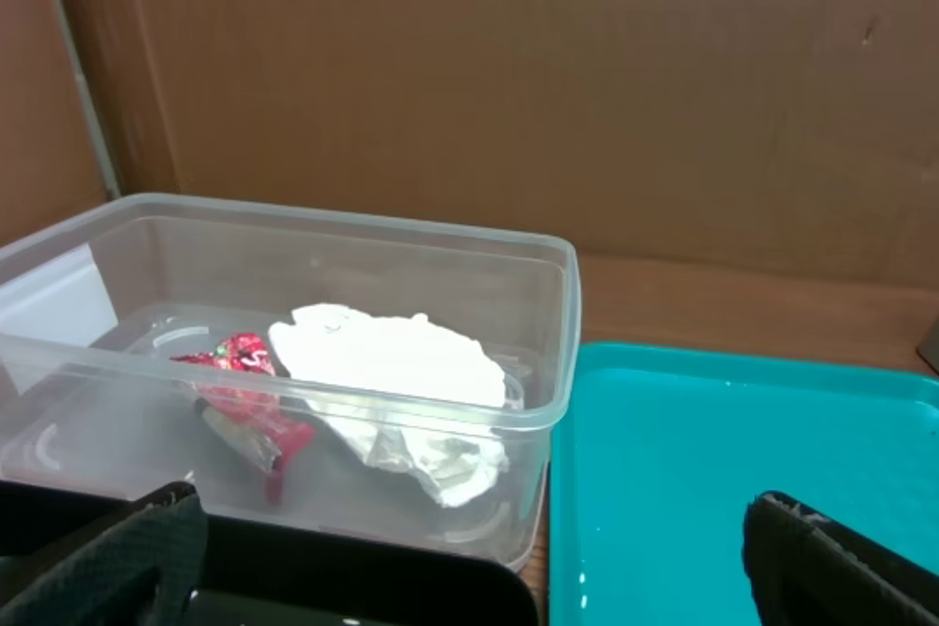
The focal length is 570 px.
- How far should the end effector advance along its axis to be level with the large teal tray at pixel (x=694, y=428) (centimeters)? No need to be exact.
- approx. 23cm
- Check whether the large teal tray at pixel (x=694, y=428) lies right of the TCP. Reply YES or NO.
- YES
